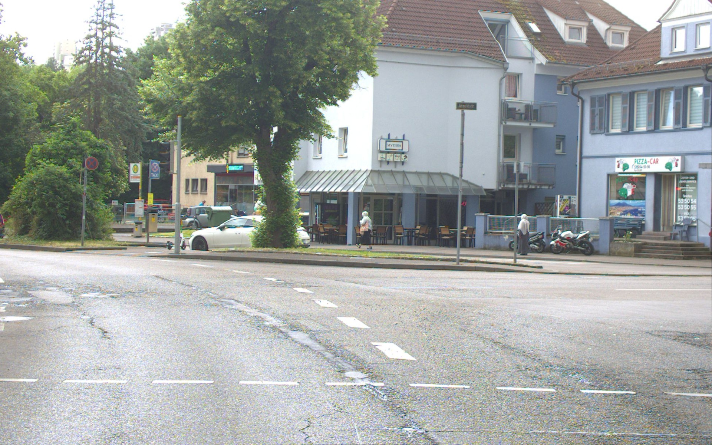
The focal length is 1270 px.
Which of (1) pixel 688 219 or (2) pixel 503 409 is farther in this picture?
(1) pixel 688 219

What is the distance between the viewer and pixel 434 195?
5991 centimetres

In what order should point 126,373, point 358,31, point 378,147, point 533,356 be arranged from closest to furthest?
1. point 126,373
2. point 533,356
3. point 358,31
4. point 378,147

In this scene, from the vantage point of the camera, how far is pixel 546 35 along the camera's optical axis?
6133 cm

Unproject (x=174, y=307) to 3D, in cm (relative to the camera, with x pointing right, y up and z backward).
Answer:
(-250, -125, -1778)

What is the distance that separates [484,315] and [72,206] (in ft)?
90.3

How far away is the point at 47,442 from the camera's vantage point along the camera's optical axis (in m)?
7.79

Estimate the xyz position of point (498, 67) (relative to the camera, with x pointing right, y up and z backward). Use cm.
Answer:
(664, 685, -5817)

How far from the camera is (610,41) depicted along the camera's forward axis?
6306 centimetres

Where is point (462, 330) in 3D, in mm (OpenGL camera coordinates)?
(1349, -1390, -15791)

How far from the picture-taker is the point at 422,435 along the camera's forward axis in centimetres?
830

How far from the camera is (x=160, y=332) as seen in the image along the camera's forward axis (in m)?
14.5

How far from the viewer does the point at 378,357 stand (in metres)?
12.5

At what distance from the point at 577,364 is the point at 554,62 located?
160ft

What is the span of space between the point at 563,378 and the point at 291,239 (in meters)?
27.7

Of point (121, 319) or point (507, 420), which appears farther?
point (121, 319)

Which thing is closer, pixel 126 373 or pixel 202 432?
pixel 202 432

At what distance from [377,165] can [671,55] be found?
44.7ft

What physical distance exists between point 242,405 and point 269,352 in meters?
3.48

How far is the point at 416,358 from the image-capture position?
12.4 metres

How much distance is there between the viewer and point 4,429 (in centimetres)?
829

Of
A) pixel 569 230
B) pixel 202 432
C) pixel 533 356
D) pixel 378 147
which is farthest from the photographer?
pixel 378 147

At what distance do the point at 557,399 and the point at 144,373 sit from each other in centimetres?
353
